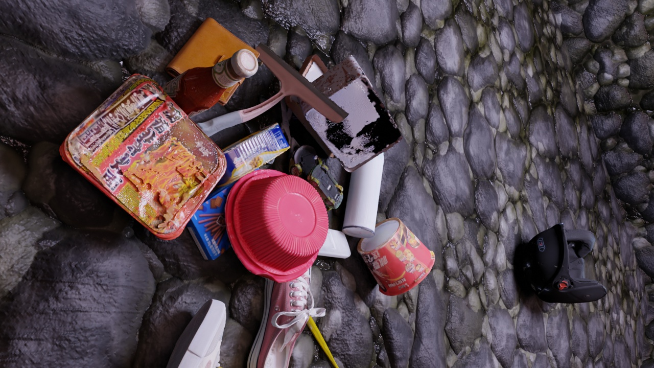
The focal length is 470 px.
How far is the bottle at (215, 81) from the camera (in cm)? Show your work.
Edge pixels: (176, 103), (253, 52)
True span parallel to the image plane ≈ 12.8 cm
Span in pixels = sqrt((253 - 176)^2 + (103 - 52)^2) = 92 px
Depth = focal length * true span / span in pixels = 470 * 12.8 / 92 = 65.4 cm
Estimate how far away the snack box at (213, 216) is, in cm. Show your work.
Edge pixels: (220, 188), (215, 259)
True span parallel to the image plane ≈ 11.6 cm
Span in pixels = sqrt((220 - 215)^2 + (259 - 188)^2) = 71 px
Depth = focal length * true span / span in pixels = 470 * 11.6 / 71 = 76.8 cm
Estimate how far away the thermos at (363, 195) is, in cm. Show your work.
Edge pixels: (377, 155), (365, 238)
True span parallel to the image plane ≈ 17.6 cm
Span in pixels = sqrt((377 - 365)^2 + (238 - 155)^2) = 84 px
Depth = focal length * true span / span in pixels = 470 * 17.6 / 84 = 98.5 cm
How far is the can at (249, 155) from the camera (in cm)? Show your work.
Edge pixels: (217, 185), (289, 145)
True span parallel to the image plane ≈ 13.6 cm
Span in pixels = sqrt((289 - 217)^2 + (185 - 145)^2) = 82 px
Depth = focal length * true span / span in pixels = 470 * 13.6 / 82 = 78.0 cm
